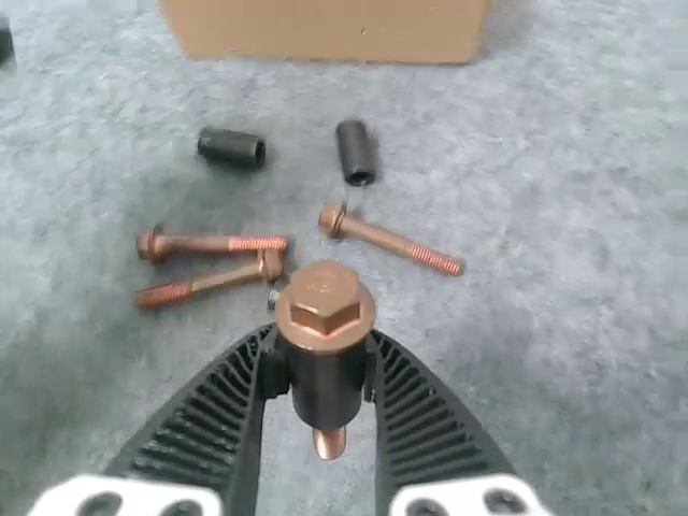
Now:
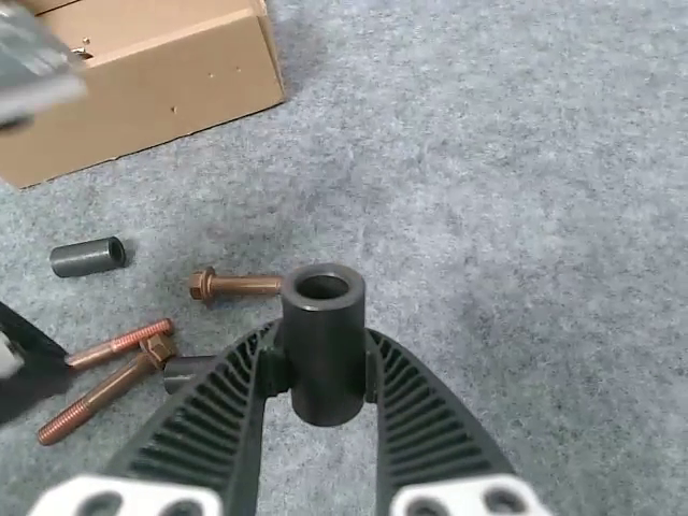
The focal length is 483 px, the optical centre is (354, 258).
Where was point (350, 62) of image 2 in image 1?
[552, 48]
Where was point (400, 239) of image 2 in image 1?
[539, 250]
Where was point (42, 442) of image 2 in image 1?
[135, 304]
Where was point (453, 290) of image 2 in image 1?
[577, 324]
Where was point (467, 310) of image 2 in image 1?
[585, 350]
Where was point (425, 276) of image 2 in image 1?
[552, 298]
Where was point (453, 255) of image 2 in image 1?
[588, 288]
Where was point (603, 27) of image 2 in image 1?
out of view
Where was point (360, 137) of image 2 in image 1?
[534, 130]
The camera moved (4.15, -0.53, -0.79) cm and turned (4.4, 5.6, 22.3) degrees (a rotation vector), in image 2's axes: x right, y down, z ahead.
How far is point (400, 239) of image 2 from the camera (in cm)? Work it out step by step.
Match in image 1: (539, 250)
Lens distortion: small
Without the rotation = (539, 250) rotated by (-4.4, -5.6, -22.3) degrees = (478, 227)
Parallax in x = 478 − 400 = 78 px
Pixels from centre = 478 − 354 = 124 px
Depth = (focal length × move right − pixels from centre × move ahead) / parallax = (483 × 4.15 − 124 × (-0.79)) / 78 = (2004.45 − (-97.96)) / 78 = 2102.41 / 78 = 27.0 cm
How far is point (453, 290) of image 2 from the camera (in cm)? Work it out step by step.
Match in image 1: (577, 324)
Lens distortion: small
Without the rotation = (577, 324) rotated by (-4.4, -5.6, -22.3) degrees = (539, 280)
Parallax in x = 539 − 453 = 86 px
Pixels from centre = 539 − 354 = 185 px
Depth = (focal length × move right − pixels from centre × move ahead) / parallax = (483 × 4.15 − 185 × (-0.79)) / 86 = (2004.45 − (-146.15)) / 86 = 2150.6 / 86 = 25.0 cm
